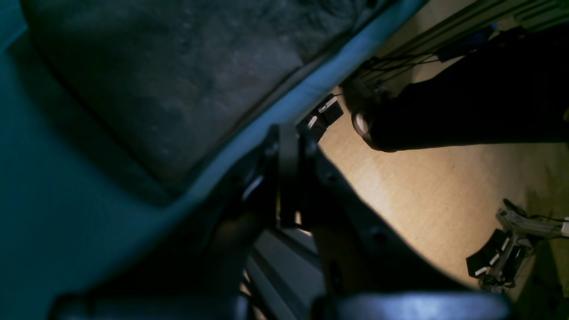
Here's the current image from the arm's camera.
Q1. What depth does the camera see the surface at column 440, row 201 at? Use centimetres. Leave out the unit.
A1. 133.5

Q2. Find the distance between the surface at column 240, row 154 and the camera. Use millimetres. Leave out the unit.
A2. 203

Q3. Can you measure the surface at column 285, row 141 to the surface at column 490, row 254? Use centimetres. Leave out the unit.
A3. 188.8

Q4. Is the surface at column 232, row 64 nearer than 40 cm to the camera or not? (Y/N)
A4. Y

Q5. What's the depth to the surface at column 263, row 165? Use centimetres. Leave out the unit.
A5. 9.3

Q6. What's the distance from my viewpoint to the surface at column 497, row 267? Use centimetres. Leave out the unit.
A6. 140.8

